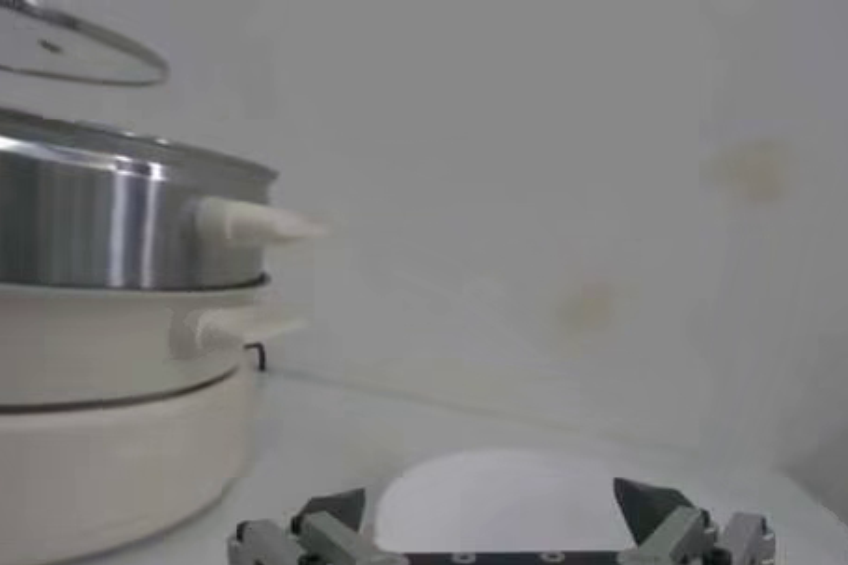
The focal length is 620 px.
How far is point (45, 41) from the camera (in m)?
0.726
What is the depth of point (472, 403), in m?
0.721
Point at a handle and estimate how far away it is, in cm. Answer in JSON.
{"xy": [233, 222], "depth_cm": 32.1}
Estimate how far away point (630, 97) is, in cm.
65.0
